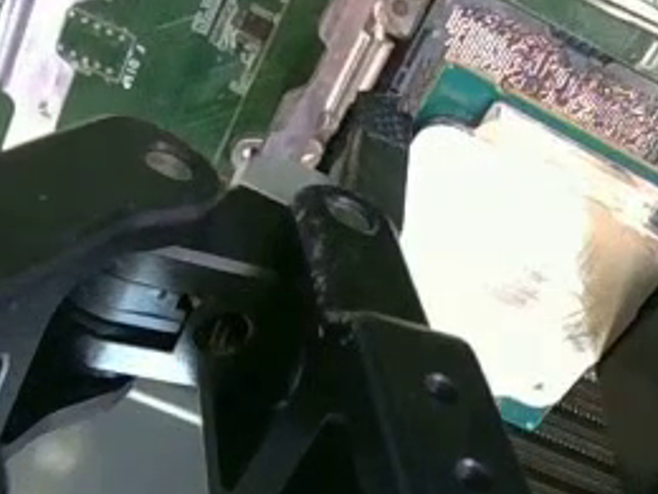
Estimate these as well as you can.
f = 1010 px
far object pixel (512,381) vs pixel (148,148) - pixel (512,381)
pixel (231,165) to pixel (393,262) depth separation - 10.9 cm
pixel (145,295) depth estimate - 10.5 cm
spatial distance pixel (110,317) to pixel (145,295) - 0.4 cm
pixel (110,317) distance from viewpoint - 10.5 cm
